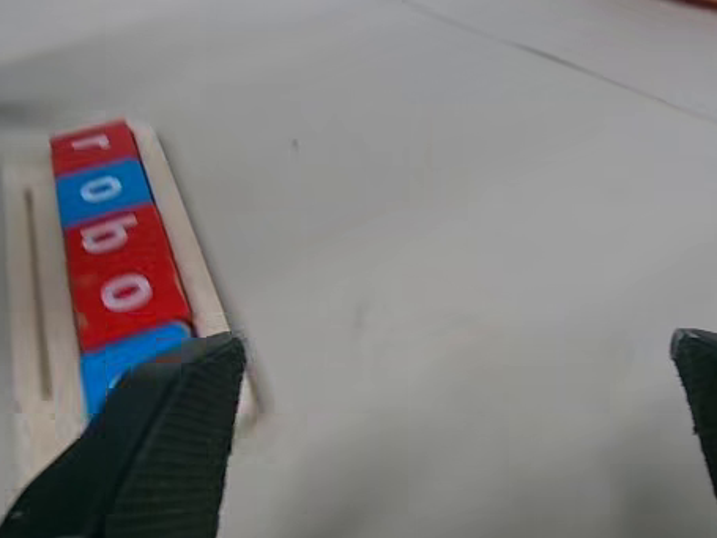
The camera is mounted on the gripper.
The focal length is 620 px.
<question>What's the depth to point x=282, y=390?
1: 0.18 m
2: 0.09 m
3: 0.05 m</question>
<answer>1</answer>
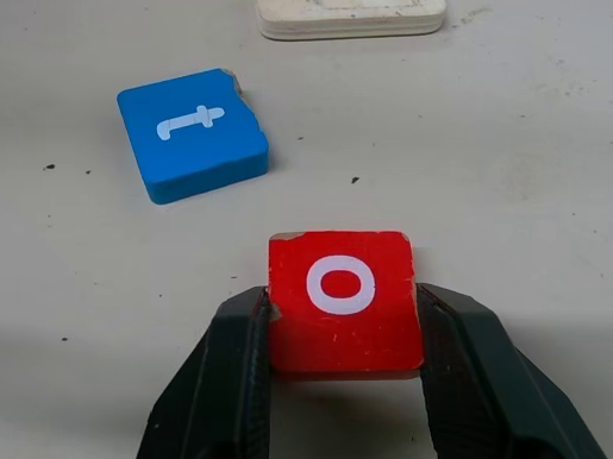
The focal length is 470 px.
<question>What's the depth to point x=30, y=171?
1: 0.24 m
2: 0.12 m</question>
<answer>2</answer>
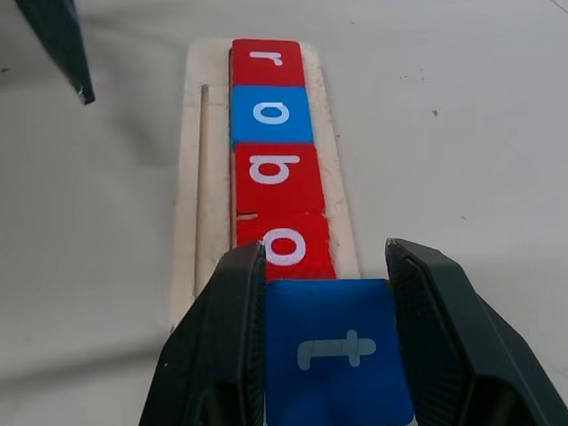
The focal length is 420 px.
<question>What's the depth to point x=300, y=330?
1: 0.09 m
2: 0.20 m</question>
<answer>1</answer>
